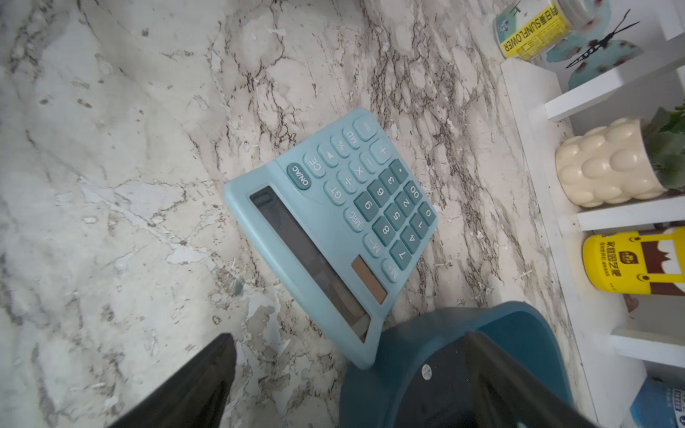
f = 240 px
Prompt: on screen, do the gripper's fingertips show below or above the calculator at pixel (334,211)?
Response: below

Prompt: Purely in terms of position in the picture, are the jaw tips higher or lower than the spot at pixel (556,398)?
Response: higher

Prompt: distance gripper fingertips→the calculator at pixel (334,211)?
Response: 82mm

